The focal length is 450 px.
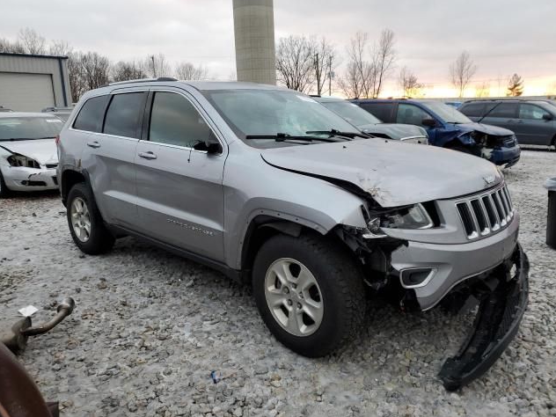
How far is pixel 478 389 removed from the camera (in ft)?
8.74

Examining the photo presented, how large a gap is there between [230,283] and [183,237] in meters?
0.81

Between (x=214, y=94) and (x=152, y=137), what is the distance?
0.71 m

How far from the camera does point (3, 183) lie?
27.7 feet

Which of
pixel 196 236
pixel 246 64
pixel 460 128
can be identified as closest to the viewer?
pixel 196 236

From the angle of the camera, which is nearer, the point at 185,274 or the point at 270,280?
the point at 270,280

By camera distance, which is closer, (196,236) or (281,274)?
(281,274)

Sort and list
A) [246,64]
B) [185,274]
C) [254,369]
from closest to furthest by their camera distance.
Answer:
[254,369] < [185,274] < [246,64]

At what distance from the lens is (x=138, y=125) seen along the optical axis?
4143mm

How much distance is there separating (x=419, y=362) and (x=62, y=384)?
2282 mm

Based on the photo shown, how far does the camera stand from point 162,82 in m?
4.08

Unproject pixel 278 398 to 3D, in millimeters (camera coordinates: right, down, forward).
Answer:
(3, 1124, 2641)

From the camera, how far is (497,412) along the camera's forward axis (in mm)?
2482

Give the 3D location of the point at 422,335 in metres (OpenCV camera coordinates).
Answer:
(1.06, 0.93, 3.26)

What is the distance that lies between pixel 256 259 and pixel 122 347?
3.78 ft

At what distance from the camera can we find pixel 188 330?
3.41 metres

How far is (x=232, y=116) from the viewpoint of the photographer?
352 cm

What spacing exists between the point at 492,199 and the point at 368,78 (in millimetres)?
46444

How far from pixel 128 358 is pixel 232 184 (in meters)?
1.39

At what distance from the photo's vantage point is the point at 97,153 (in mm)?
4543

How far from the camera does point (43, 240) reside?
19.0 ft

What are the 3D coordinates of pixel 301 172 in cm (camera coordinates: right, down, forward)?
(15, -23, 287)

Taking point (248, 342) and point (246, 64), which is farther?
point (246, 64)
